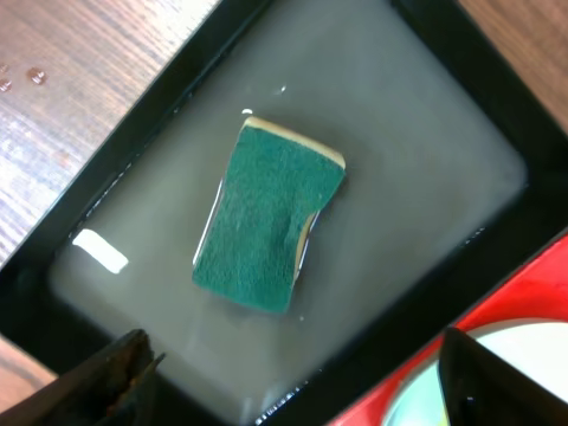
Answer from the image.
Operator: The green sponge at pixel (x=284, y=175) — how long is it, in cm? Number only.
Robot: 9.1
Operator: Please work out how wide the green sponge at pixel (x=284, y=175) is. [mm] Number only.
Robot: 50
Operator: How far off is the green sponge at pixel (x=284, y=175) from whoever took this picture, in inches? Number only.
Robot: 7.3
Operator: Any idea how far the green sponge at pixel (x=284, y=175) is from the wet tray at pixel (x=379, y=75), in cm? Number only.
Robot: 7.6
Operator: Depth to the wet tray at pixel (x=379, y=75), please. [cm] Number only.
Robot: 20.2
